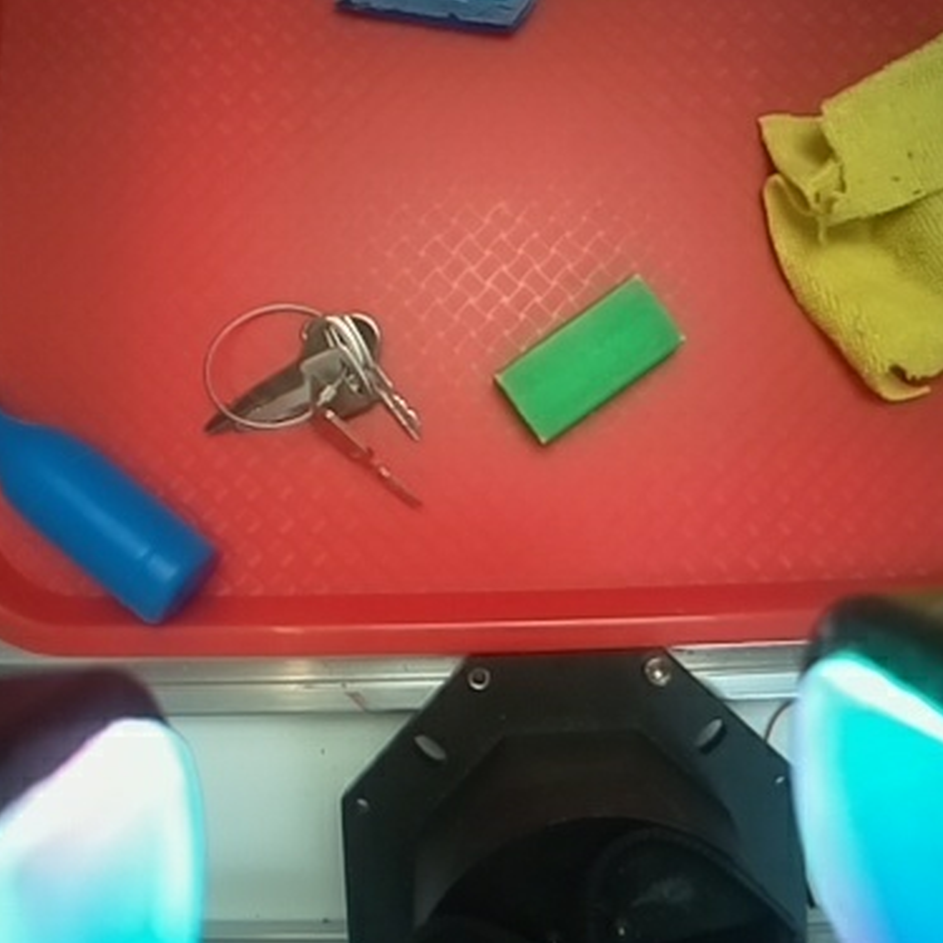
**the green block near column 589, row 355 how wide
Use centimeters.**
3.0 centimeters

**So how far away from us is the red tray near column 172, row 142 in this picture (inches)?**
11.7 inches

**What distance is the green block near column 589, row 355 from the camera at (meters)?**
0.278 meters

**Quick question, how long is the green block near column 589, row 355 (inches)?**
2.4 inches

